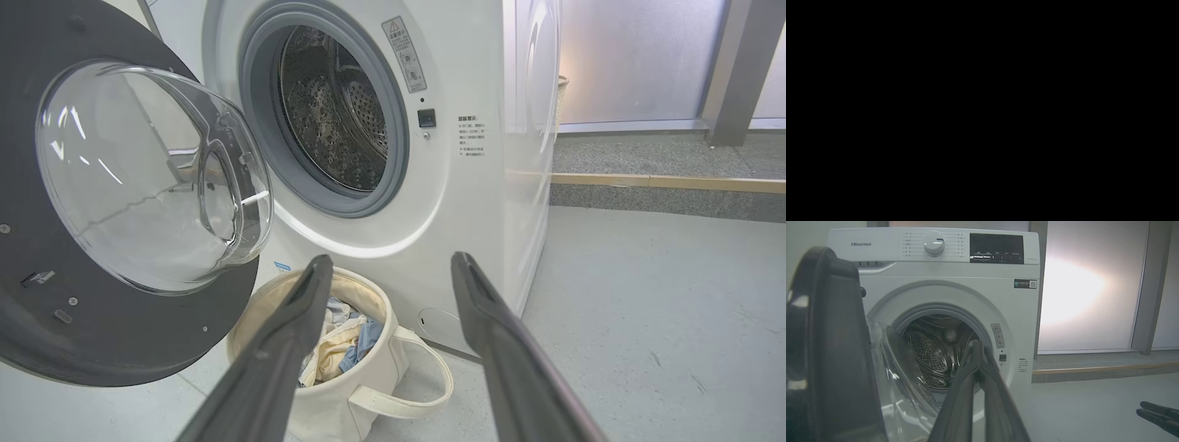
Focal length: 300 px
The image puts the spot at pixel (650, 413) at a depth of 0.461 m.
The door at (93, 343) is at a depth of 0.281 m.
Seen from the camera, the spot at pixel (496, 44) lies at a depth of 0.290 m.
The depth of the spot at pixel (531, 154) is 0.486 m.
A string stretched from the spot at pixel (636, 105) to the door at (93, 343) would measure 1.482 m.
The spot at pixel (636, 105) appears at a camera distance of 1.041 m.
